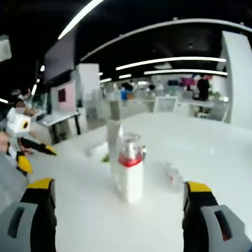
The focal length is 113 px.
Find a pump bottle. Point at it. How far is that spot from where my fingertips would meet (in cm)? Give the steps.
Where the fingertips would meet: at (128, 176), depth ≈ 12.8 cm
Pump bottle: at (130, 169), depth ≈ 19.2 cm
Ahead = object depth - fingertip depth = 19.2 - 12.8 = 6.4 cm
Right of the fingertips ≈ 0.8 cm
Down from the fingertips ≈ 1.5 cm
Straight-line distance = √(ahead² + right² + down²) = √(6.4² + 0.8² + 1.5²) = 6.6 cm
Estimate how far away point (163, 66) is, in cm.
411.0
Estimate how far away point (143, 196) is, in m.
0.244
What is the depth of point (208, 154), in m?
0.351
